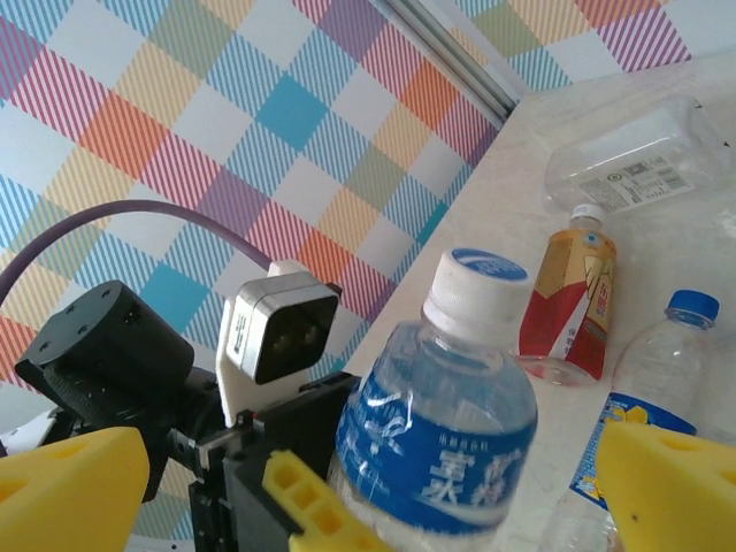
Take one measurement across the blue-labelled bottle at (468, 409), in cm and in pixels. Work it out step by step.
True size ≈ 5.5 cm
Endpoints: (368, 376), (534, 431)
Apparent size = √((534 - 368)² + (431 - 376)²) = 175 px
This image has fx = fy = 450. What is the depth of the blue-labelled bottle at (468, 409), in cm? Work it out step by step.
Distance = focal length · true size / apparent size = 450 · 5.5 / 175 = 14.1 cm
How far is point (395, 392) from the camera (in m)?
0.140
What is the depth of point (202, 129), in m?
0.664
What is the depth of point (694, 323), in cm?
33.1
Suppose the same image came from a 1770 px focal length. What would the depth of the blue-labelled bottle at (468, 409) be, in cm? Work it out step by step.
Distance = focal length · true size / apparent size = 1770 · 5.5 / 175 = 55.6 cm
